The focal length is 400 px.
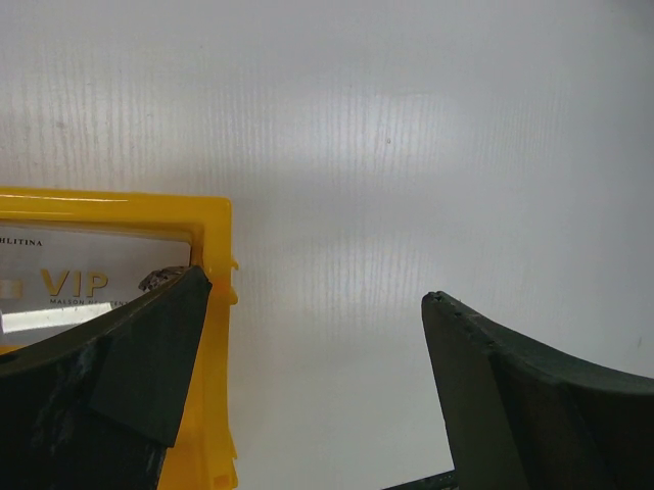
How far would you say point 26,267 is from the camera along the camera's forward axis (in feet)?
0.582

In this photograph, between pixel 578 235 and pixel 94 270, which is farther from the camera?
pixel 578 235

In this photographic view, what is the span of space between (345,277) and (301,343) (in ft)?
0.169

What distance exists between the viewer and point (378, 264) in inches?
10.55

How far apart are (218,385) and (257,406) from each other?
0.328 feet

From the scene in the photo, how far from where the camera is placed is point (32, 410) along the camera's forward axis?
0.063 meters

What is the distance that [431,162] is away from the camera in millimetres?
267

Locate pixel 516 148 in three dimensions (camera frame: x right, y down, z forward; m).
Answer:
(0.136, -0.074, 0.289)

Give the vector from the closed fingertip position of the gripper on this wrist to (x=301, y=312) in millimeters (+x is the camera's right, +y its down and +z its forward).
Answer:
(-11, 21, 106)

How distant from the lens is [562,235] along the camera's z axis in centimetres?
32.0

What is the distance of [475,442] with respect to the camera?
0.097 meters

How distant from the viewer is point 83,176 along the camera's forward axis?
20.0 centimetres

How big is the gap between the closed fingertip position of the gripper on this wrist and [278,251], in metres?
0.098

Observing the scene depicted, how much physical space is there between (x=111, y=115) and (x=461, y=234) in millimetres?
229

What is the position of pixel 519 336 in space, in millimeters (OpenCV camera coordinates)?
(46, 21, 97)

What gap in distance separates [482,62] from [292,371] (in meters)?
0.241

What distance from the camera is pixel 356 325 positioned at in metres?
0.271

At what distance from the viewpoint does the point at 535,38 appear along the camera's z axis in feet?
0.911

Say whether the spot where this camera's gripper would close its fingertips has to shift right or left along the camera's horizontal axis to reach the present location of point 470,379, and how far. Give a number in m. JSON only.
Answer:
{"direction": "right", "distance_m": 0.041}

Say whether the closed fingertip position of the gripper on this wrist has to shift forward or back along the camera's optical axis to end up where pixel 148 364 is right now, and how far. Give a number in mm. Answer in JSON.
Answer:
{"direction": "back", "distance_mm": 46}

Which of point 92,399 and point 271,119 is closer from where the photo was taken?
point 92,399

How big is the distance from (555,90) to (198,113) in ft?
0.830

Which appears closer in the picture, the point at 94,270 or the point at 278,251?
the point at 94,270

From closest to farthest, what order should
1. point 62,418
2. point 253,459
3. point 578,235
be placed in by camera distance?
1. point 62,418
2. point 253,459
3. point 578,235

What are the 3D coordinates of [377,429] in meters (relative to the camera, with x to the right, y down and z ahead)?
(0.035, 0.132, 0.293)

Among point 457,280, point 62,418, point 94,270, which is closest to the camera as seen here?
point 62,418

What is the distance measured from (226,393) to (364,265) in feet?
0.416
